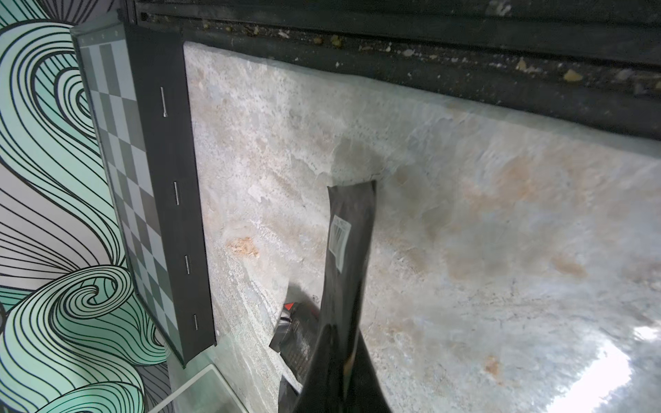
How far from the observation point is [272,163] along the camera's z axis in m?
0.167

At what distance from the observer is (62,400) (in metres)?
0.455

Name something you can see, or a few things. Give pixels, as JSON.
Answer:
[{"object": "black barcoded tea bag", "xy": [348, 243]}]

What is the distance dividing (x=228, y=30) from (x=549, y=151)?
0.201 m

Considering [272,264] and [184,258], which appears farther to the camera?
[184,258]

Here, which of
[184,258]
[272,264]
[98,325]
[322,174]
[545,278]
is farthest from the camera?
[98,325]

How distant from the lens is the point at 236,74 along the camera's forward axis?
168 millimetres

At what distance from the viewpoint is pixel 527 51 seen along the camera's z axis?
8.1cm

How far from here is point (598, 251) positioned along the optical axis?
0.266 feet

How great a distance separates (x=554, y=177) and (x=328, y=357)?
0.325 feet

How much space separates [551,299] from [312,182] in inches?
4.93

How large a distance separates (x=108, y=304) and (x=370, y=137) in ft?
2.021

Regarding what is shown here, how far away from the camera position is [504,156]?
0.092m

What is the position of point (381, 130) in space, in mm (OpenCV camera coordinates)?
(23, -34, 117)

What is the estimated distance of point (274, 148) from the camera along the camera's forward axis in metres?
0.162

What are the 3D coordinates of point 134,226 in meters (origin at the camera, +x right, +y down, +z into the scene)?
(-0.252, 0.027, 0.288)

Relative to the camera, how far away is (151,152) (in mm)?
205

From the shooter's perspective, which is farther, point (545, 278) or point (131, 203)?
point (131, 203)
